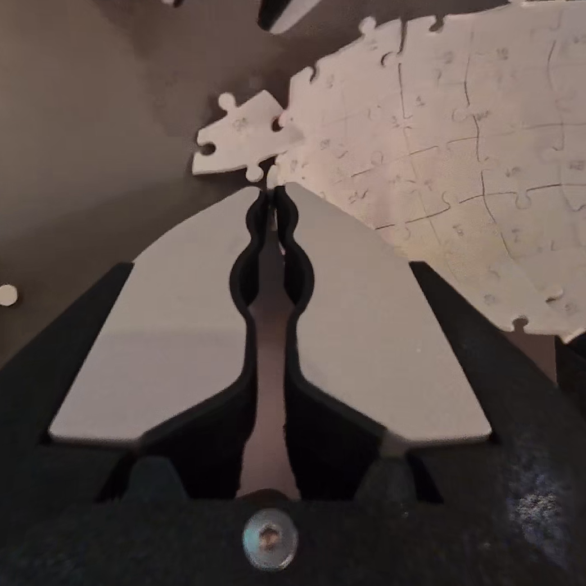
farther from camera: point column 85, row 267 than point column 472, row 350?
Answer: Yes
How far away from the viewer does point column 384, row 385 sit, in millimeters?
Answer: Somewhere near 74 millimeters.
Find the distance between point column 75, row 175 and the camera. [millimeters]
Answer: Roughly 131 millimeters from the viewpoint.
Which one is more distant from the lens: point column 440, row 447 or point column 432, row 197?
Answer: Point column 432, row 197 is the more distant one.
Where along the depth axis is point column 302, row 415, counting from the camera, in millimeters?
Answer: Looks like 75 millimeters.
